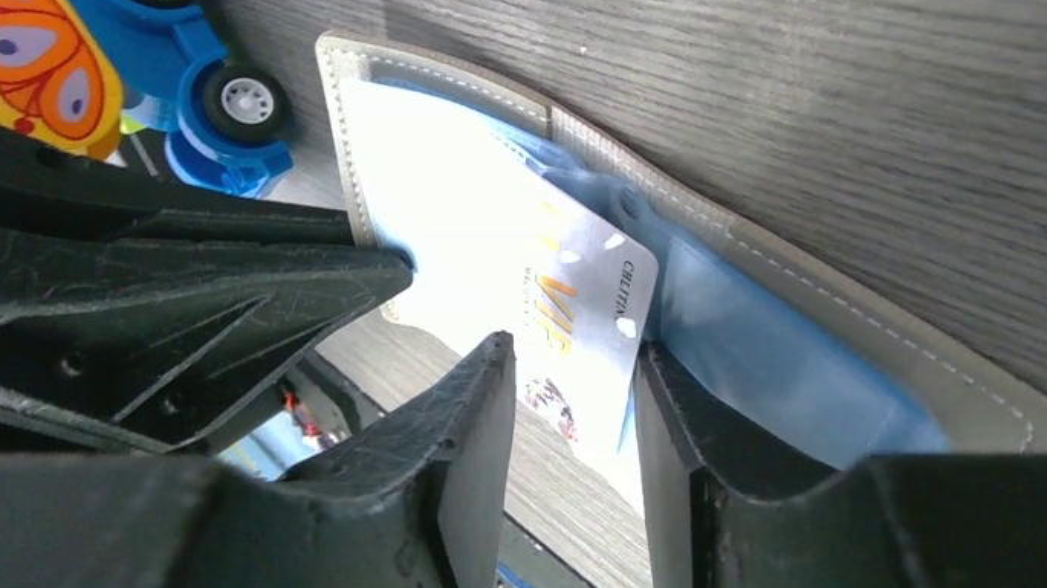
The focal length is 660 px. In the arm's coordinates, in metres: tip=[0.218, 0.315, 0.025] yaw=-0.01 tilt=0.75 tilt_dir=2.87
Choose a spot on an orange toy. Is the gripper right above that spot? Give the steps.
Orange toy: pixel (23, 69)
Where the gripper would land: (588, 340)
Gap right in the picture ≈ -0.171 m
Gap up in the picture ≈ 0.032 m
Picture right, in the arm's axes = (cos(yaw), sin(yaw)) = (cos(-0.01), sin(-0.01)) = (1.000, -0.010)
Picture up, in the arm's axes = (-sin(yaw), cos(yaw)) = (0.010, 1.000)
Move = gap right × picture right + gap up × picture up = -0.171 × (1.000, -0.010) + 0.032 × (0.010, 1.000) = (-0.171, 0.034) m
New position = tip + move = (0.218, 0.315) + (-0.171, 0.034) = (0.047, 0.349) m
Length of the move = √((-0.171)² + 0.034²) = 0.174 m
Lined up (within 0.02 m)? 0.174 ≥ 0.02, so no
